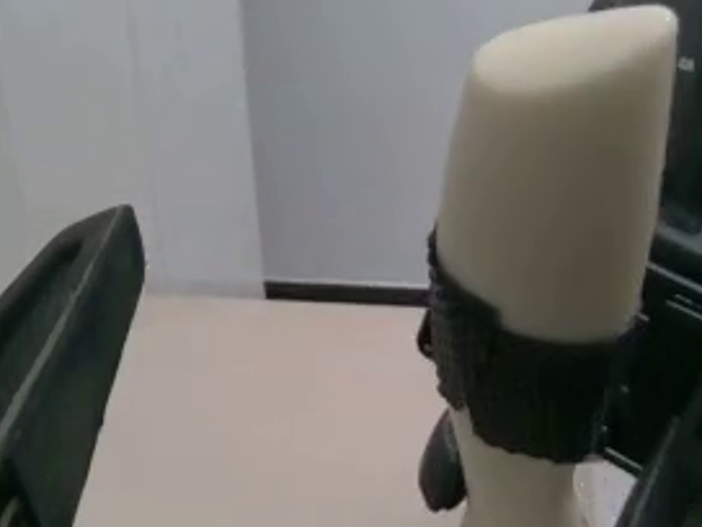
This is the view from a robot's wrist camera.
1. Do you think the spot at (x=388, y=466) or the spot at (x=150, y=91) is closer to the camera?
Looking at the spot at (x=388, y=466) and the spot at (x=150, y=91), the camera sits closer to the spot at (x=388, y=466).
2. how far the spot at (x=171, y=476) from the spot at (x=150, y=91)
The spot at (x=171, y=476) and the spot at (x=150, y=91) are 0.565 m apart.
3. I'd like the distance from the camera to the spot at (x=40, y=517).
In camera coordinates, the spot at (x=40, y=517) has a depth of 0.093 m.
